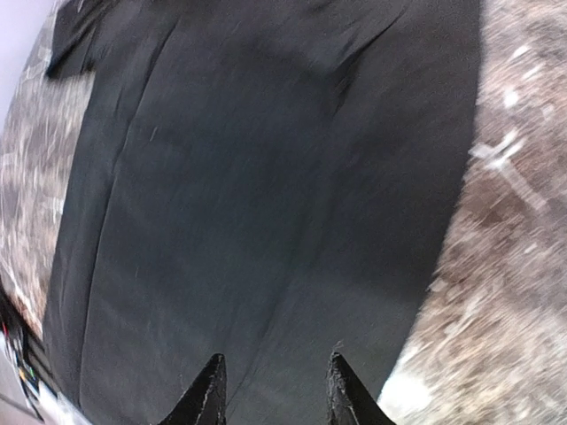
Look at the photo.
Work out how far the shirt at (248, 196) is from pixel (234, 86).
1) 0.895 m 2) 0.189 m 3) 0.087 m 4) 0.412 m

3) 0.087 m

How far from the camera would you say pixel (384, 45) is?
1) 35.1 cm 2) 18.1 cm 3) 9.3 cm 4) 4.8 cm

2) 18.1 cm

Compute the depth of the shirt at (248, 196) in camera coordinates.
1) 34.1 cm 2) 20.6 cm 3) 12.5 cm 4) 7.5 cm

2) 20.6 cm

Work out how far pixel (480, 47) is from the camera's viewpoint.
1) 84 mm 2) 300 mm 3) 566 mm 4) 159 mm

4) 159 mm

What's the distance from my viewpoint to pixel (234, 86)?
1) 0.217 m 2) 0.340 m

1) 0.217 m

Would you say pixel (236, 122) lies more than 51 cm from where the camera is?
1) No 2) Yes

1) No

